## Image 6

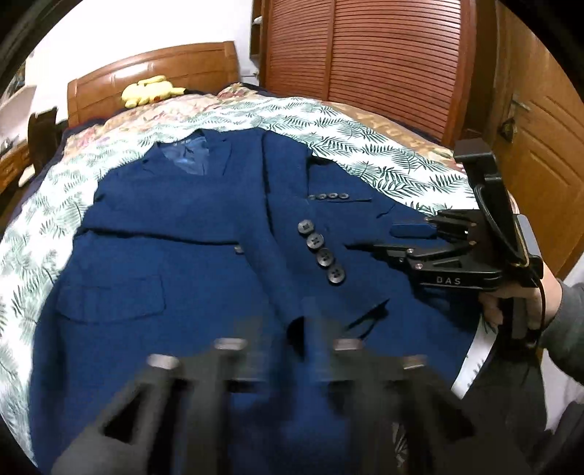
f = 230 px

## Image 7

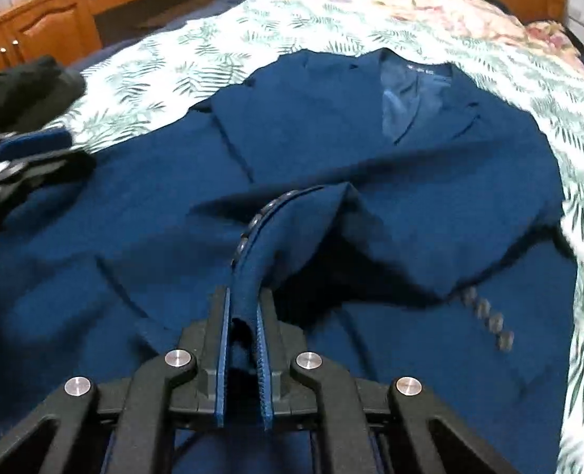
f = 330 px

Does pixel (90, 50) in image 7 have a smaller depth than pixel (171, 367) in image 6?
no
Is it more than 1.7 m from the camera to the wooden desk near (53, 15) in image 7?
no
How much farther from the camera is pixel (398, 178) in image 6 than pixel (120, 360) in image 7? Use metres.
0.23 m
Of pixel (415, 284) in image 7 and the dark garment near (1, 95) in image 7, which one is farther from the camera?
the dark garment near (1, 95) in image 7
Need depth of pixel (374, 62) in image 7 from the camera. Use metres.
roughly 0.46 m
